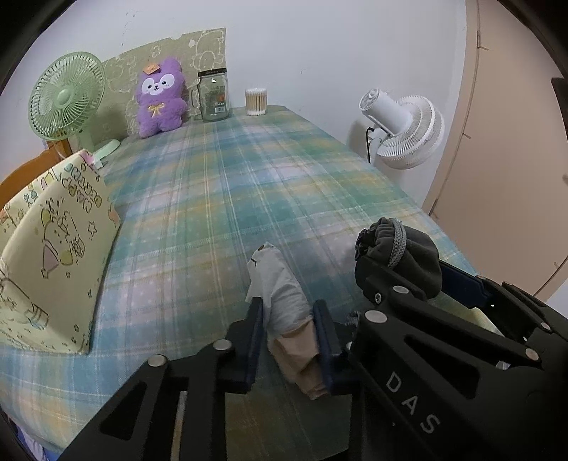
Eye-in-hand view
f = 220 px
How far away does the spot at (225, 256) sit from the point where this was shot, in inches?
6.5
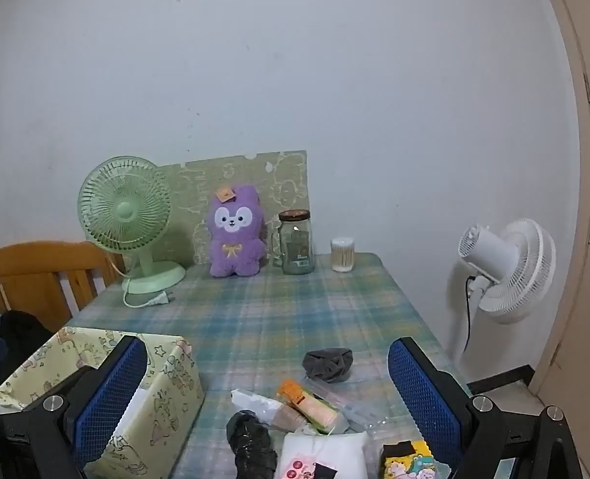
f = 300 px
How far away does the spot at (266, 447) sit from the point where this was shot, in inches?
8.9
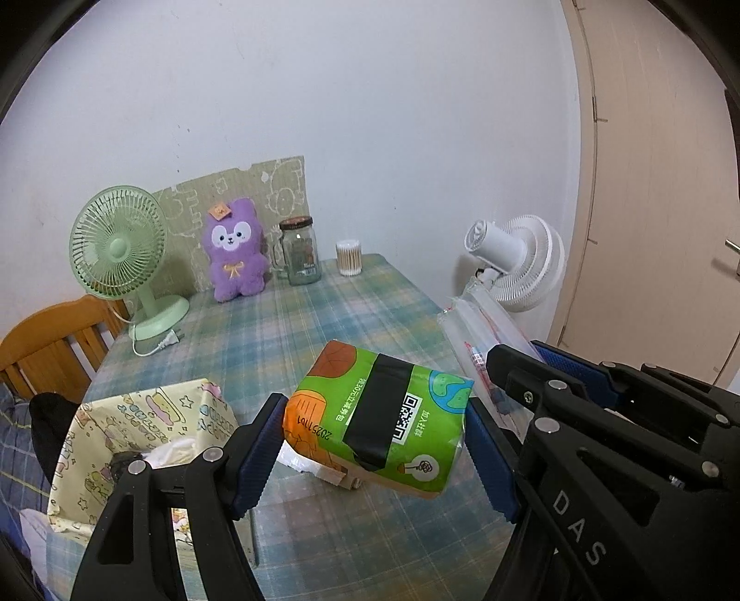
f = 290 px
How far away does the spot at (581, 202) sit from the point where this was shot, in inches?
33.2
